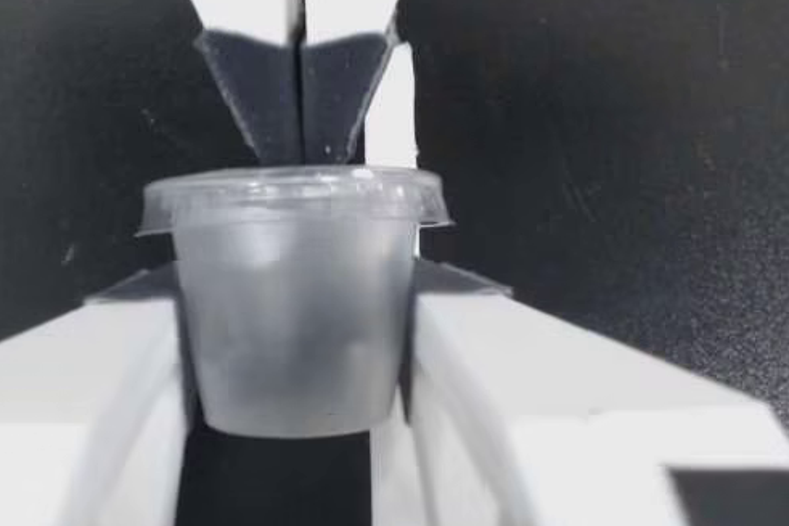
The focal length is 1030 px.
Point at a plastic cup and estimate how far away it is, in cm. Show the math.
Location: (296, 258)
Endpoints: (294, 168), (294, 436)
Size in pixels = 436 - 168 = 268 px
Real size: about 2.8 cm
Distance = focal length * real size / size in pixels = 1030 * 2.8 / 268 = 10.8 cm
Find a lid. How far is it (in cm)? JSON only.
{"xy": [235, 195], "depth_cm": 10.5}
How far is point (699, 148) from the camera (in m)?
0.167
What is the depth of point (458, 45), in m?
0.176
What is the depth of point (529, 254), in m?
0.162
